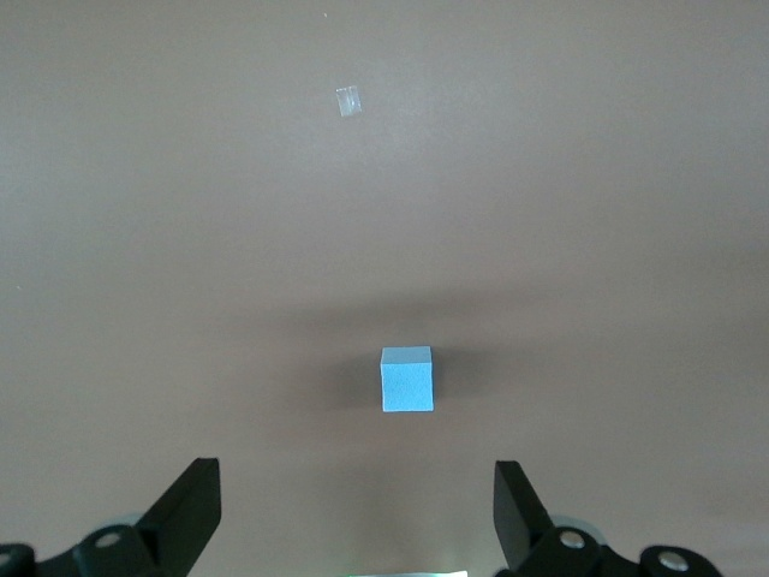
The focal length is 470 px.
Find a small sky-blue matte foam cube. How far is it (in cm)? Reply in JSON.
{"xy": [406, 366], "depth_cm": 53.2}
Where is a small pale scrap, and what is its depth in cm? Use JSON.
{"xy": [349, 96], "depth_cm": 52.8}
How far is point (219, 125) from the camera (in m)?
0.538
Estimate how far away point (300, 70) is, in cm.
52.3
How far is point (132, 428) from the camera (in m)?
0.627
